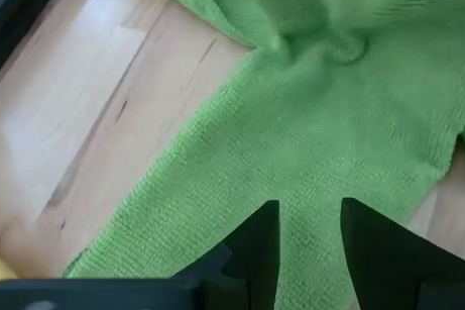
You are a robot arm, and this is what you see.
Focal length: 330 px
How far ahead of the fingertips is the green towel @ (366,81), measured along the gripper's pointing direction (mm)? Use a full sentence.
Depth-wise, along the approach, the green towel @ (366,81) lies in front of the fingers by 43 mm.
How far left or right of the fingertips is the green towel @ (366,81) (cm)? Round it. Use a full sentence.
Taken left-right from the claw, the green towel @ (366,81) is located 3 cm to the right.
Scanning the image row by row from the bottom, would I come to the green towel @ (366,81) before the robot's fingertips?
No.
